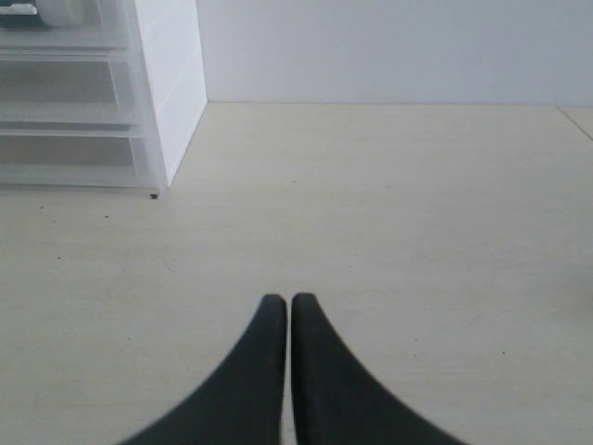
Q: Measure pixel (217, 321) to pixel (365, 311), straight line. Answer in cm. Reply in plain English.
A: Pixel (217, 321) and pixel (365, 311) sit about 11.2 cm from each other.
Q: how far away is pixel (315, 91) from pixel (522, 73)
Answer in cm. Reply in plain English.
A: Taking depth into account, pixel (522, 73) and pixel (315, 91) are 28.7 cm apart.
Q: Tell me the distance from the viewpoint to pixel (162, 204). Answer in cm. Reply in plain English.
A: The z-distance from the camera to pixel (162, 204) is 46.4 cm.
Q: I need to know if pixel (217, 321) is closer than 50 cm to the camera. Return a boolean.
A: true
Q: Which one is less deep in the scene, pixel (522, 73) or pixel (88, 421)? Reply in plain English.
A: Weighing pixel (522, 73) against pixel (88, 421) for camera distance, the nearer is pixel (88, 421).
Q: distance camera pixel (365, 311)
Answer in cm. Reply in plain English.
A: The distance between the lens and pixel (365, 311) is 34.9 cm.
